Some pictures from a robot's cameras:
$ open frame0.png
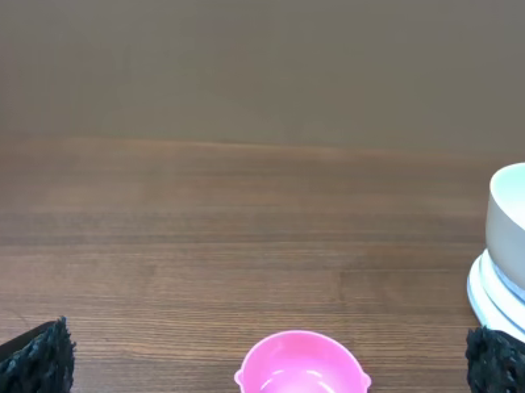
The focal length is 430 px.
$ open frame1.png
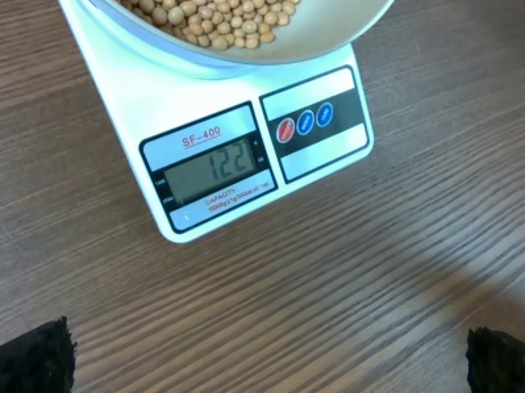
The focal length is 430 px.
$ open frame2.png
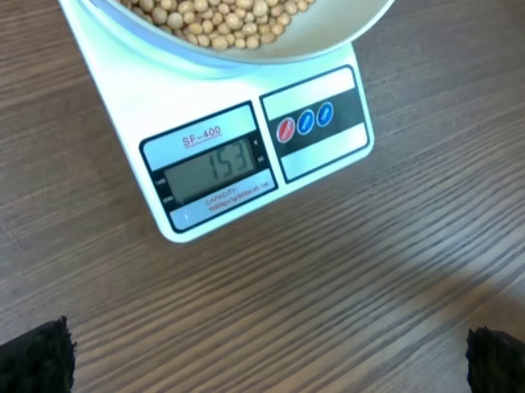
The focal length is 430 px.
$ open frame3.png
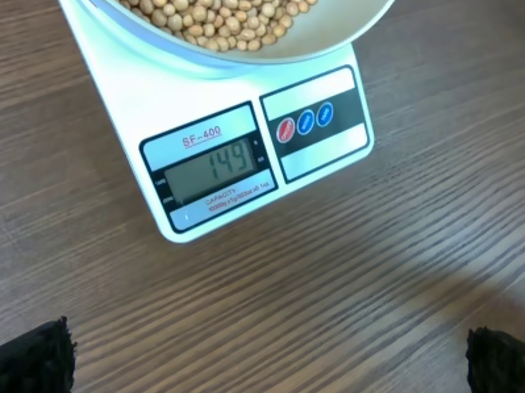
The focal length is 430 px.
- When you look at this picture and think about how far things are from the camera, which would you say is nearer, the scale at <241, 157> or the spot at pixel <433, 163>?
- The scale at <241, 157>
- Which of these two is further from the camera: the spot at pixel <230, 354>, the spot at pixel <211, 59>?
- The spot at pixel <230, 354>
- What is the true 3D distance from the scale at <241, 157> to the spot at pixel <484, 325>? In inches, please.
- ~10.5 inches
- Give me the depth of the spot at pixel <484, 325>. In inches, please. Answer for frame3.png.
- ~14.0 inches
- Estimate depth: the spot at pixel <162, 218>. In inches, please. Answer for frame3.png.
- ~9.3 inches
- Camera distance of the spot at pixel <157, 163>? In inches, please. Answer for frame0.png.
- ~21.7 inches
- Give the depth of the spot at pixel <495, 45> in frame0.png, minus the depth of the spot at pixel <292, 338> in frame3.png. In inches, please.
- 10.2 inches
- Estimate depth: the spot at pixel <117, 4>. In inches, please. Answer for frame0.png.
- ~20.8 inches
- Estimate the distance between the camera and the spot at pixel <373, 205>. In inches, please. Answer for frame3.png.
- ~12.1 inches
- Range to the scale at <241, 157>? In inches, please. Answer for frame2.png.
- ~9.8 inches
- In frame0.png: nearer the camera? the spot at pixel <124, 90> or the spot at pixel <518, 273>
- The spot at pixel <518, 273>
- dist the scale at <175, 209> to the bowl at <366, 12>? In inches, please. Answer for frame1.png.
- ~5.5 inches
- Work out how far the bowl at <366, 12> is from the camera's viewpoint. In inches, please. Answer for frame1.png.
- ~7.3 inches
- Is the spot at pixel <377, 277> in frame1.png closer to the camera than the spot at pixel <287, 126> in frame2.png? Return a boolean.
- False
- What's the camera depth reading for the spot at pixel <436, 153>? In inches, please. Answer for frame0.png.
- ~24.5 inches
